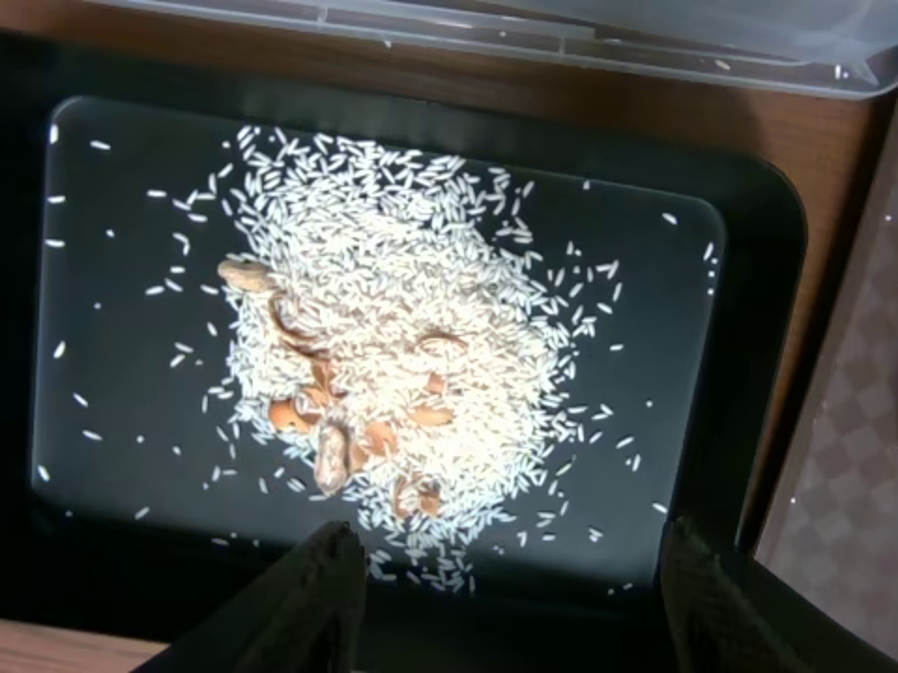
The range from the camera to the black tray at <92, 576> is 22.3 centimetres.
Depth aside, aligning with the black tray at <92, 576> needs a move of 15.3 centimetres left and 10.6 centimetres down.
